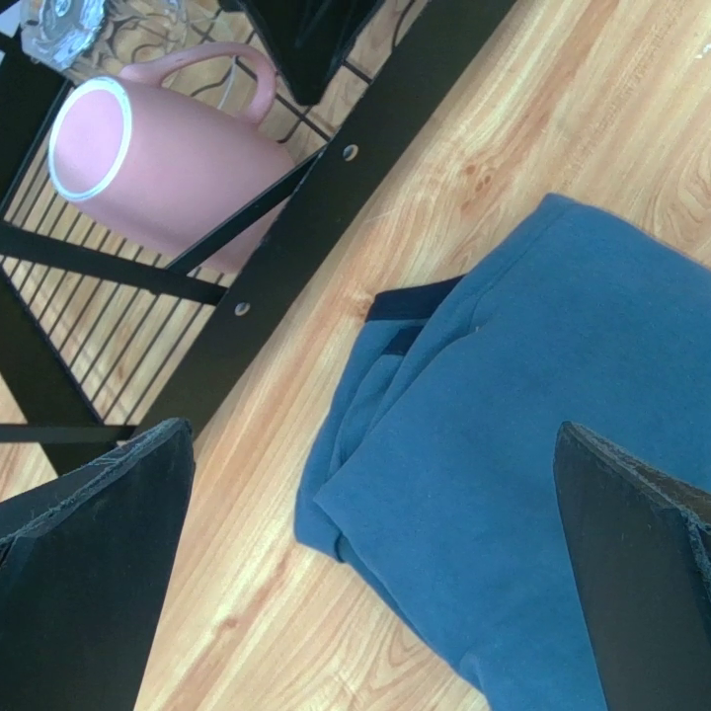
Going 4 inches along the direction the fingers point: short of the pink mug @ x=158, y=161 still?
yes
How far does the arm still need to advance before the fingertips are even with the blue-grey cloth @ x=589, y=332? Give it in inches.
3.7 inches in the pointing direction.
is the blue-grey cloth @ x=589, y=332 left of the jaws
no
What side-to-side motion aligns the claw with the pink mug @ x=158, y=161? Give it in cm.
9.8 centimetres to the left or so.
